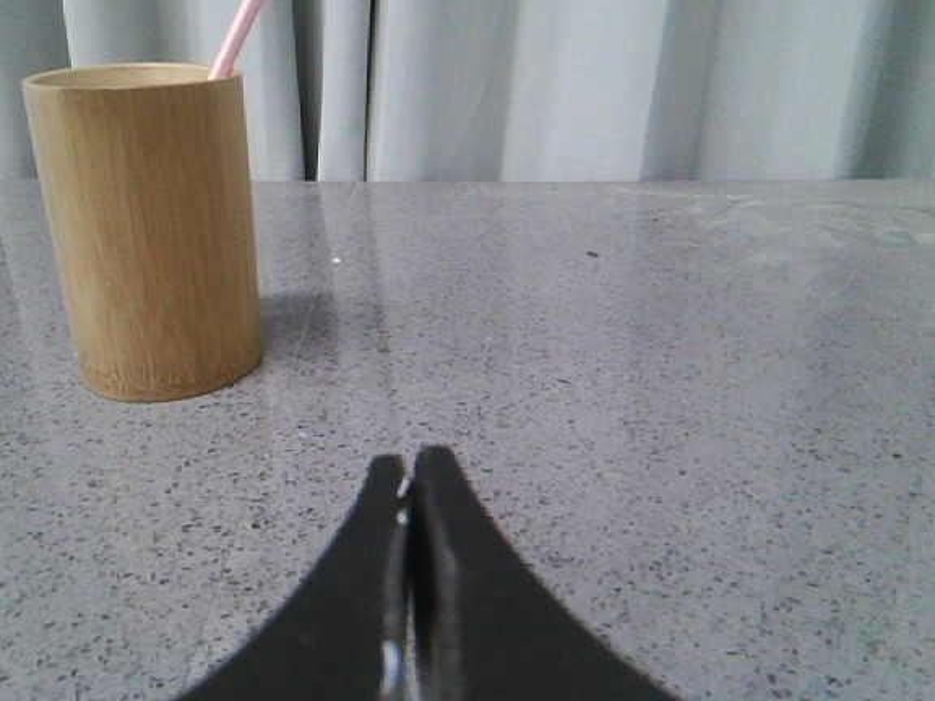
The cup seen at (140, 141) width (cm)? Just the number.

7.7

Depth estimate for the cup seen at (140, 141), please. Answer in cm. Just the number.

29.1

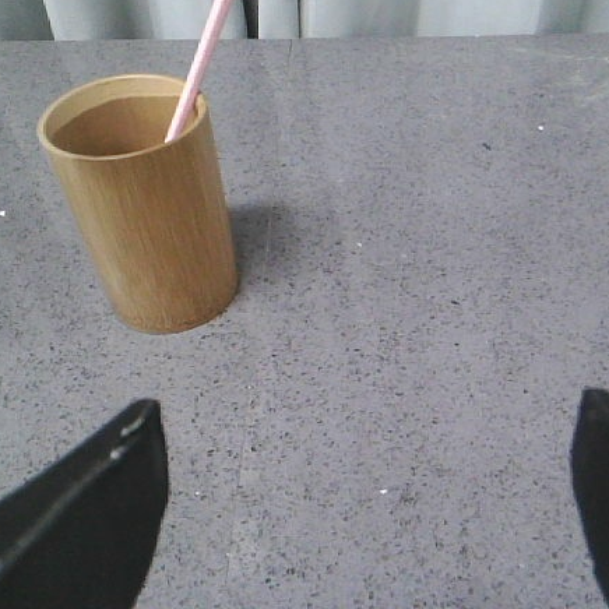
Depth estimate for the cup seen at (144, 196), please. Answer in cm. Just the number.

33.6

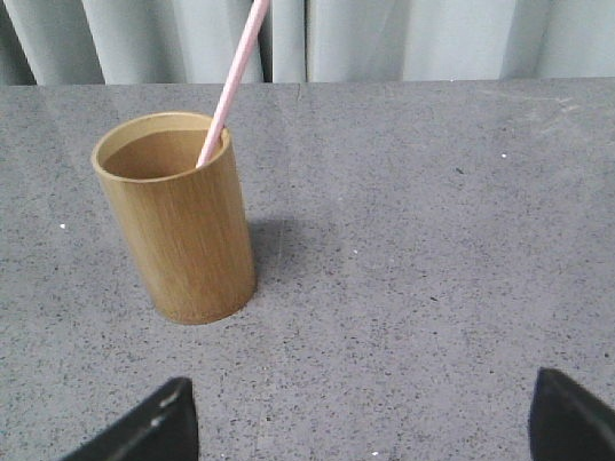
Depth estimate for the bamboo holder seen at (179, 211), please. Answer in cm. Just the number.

33.6

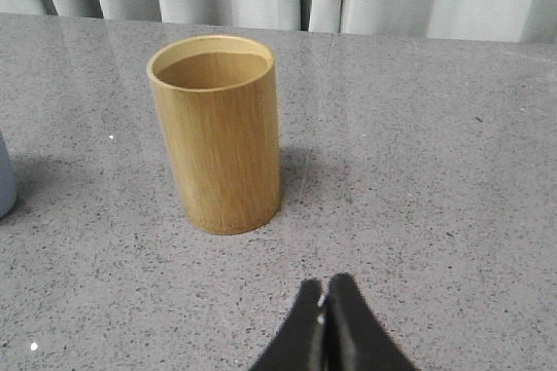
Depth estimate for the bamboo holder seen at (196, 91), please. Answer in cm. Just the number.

30.5

